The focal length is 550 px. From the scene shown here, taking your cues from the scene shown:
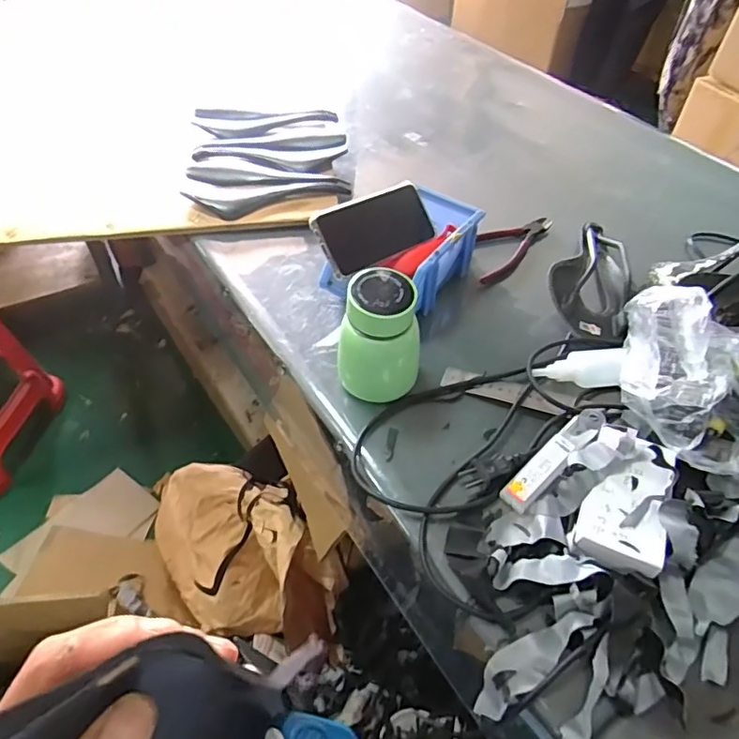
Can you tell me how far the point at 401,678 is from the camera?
942mm

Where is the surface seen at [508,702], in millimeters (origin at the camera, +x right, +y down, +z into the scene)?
(100, 240, 397)

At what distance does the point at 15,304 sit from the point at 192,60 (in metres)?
0.907

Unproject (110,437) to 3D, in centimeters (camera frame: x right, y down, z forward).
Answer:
(-71.9, 18.8, 152.6)

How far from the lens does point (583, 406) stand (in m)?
0.542

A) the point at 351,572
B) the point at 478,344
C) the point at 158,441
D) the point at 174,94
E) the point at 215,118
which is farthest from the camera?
the point at 158,441

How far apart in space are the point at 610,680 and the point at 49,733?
14.50 inches

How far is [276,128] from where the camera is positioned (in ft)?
2.901

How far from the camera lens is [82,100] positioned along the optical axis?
1179 millimetres

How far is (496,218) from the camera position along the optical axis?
796 mm

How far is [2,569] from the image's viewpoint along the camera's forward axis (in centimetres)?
129.4

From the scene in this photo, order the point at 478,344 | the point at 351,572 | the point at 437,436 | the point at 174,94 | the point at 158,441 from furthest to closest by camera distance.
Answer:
the point at 158,441, the point at 174,94, the point at 351,572, the point at 478,344, the point at 437,436

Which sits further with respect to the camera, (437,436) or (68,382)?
(68,382)

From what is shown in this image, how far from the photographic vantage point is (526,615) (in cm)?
43.6

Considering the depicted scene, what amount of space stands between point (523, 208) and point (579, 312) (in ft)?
0.814

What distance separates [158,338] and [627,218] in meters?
1.457

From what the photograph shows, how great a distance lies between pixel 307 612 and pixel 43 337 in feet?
3.961

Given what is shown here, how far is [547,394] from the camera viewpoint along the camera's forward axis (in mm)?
556

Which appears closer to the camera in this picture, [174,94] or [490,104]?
[490,104]

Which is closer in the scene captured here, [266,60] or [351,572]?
[351,572]

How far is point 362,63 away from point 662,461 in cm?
110.9

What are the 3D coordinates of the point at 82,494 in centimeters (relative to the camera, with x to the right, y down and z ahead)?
(-72.3, 31.6, 139.0)

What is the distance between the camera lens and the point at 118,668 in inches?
6.82
